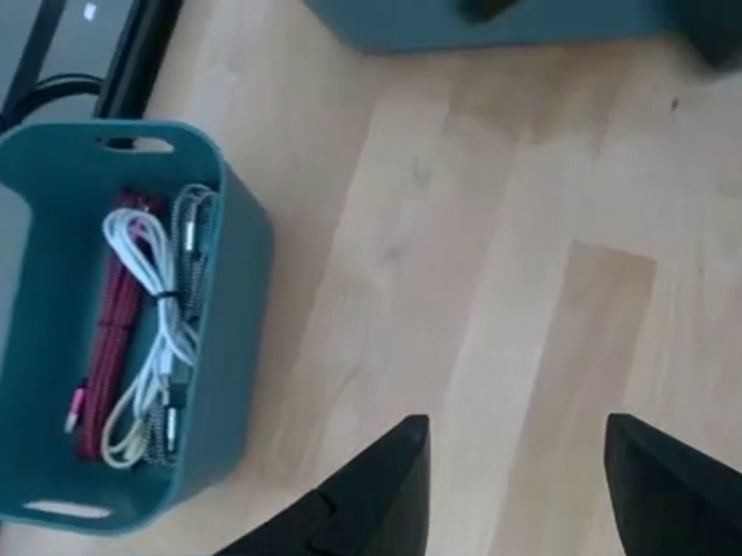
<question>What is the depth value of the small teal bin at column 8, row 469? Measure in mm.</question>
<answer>310 mm</answer>
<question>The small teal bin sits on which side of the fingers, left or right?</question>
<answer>left</answer>
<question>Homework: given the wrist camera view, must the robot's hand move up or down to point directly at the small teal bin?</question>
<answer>down</answer>
